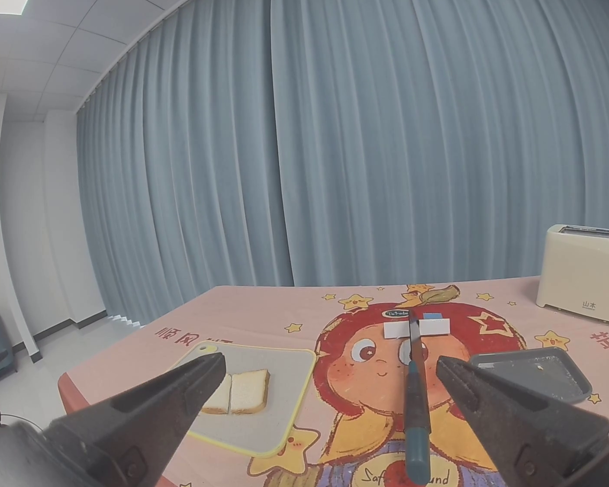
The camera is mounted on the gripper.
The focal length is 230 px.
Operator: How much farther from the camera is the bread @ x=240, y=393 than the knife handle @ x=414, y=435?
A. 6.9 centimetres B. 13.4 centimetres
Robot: B
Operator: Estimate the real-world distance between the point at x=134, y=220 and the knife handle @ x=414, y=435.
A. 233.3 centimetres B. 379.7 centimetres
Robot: A
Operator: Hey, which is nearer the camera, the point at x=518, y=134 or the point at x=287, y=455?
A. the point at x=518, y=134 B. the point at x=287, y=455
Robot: B
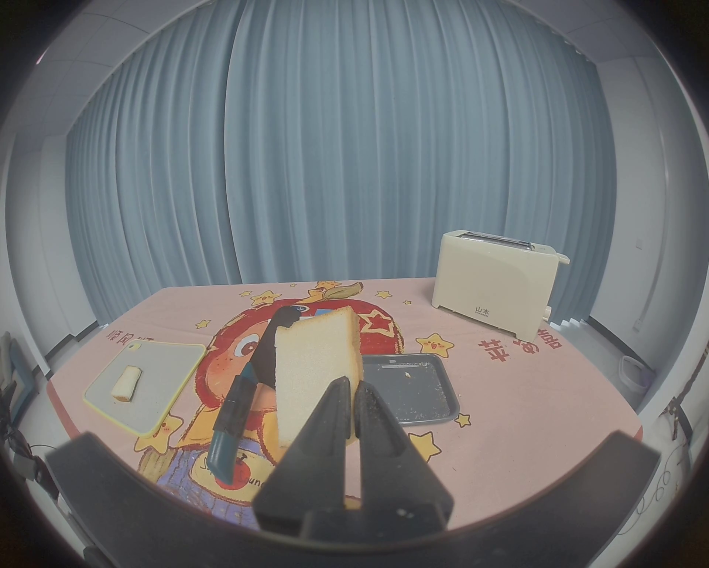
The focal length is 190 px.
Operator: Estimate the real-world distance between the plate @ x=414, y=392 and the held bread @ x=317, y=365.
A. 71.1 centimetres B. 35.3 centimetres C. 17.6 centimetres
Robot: C
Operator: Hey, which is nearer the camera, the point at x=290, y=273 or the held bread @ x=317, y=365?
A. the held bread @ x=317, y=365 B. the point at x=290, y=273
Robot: A
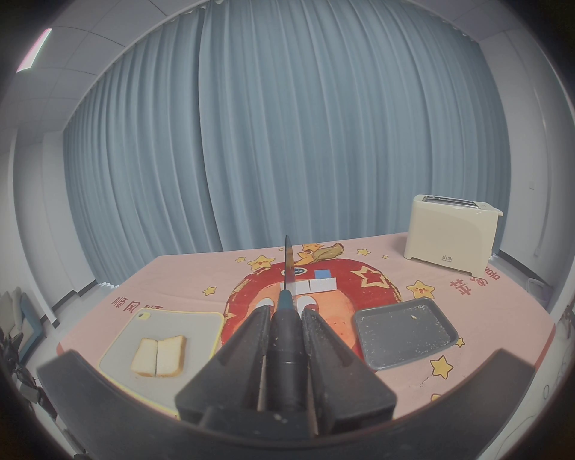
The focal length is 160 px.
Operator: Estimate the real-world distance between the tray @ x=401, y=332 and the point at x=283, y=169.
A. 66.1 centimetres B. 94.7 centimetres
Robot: B
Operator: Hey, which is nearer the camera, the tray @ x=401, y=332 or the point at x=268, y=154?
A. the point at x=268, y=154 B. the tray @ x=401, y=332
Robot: B
